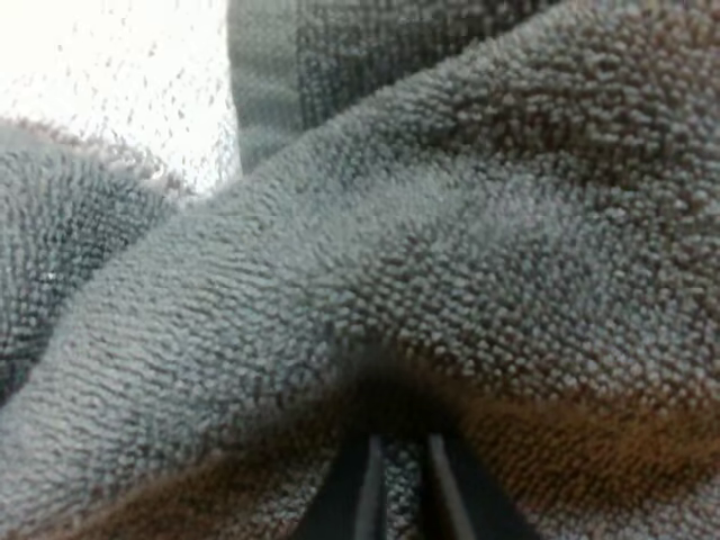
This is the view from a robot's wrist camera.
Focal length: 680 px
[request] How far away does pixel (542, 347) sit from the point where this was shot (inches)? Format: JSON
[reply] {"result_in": 3.9}
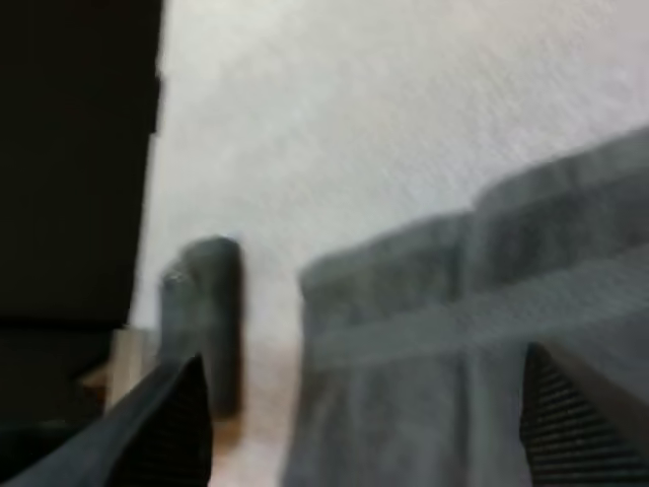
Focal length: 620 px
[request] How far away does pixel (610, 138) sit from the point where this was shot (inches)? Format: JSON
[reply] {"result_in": 10.0}
